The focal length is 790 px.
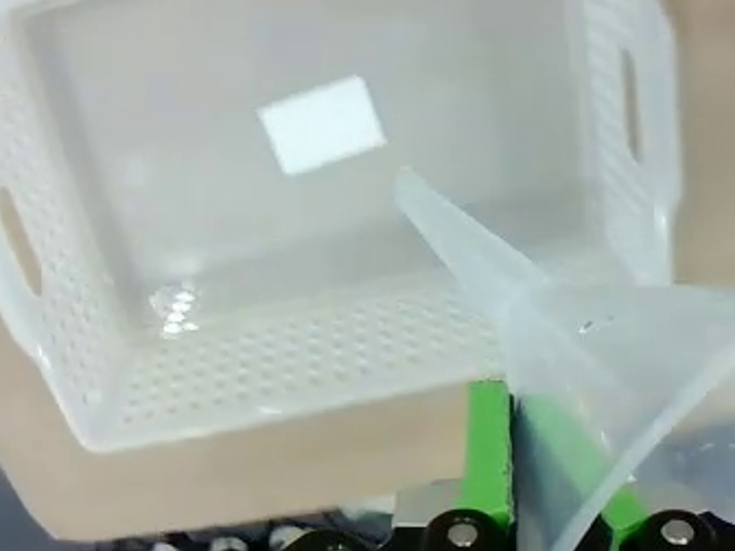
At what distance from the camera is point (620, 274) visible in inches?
15.04

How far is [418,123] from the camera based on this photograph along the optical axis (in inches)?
14.66

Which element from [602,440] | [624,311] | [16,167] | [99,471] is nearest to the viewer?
[602,440]

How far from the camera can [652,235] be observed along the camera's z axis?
33.0 centimetres

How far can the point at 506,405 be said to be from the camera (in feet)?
0.45

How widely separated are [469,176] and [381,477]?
20.6 cm

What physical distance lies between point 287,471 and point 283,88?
238mm

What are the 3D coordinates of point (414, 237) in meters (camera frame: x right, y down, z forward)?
(0.024, -0.019, 0.402)

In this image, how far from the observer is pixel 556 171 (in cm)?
38.7

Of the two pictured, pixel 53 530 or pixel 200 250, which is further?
pixel 53 530

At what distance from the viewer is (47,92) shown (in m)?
0.36

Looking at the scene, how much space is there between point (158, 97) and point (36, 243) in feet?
0.29

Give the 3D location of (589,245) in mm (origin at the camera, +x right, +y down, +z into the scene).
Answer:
(116, -15, 407)

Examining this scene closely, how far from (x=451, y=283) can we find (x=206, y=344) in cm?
13.3

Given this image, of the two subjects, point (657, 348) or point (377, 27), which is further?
point (377, 27)

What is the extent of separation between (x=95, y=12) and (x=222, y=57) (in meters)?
0.07

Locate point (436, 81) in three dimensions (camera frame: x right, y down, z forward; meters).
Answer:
(0.031, -0.090, 0.363)

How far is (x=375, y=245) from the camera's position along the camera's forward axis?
0.41 m

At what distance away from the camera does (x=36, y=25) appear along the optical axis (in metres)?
0.34

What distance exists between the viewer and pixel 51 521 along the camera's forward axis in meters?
0.50

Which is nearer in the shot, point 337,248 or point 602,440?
point 602,440

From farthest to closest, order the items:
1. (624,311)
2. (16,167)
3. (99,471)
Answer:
1. (99,471)
2. (16,167)
3. (624,311)

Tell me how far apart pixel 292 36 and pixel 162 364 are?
179 mm
